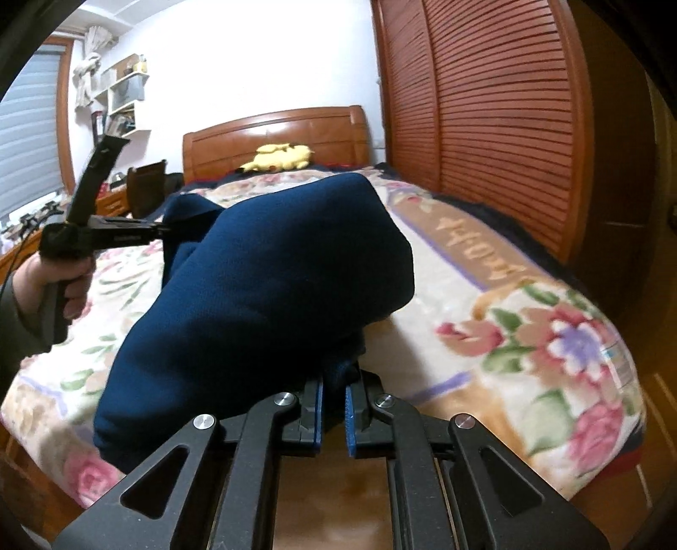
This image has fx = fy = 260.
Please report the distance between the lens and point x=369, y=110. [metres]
1.717
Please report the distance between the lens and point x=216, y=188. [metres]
1.551
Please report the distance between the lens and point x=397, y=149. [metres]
1.427
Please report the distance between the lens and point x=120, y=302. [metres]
0.454
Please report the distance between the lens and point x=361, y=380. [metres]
0.094
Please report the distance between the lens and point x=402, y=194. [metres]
0.728
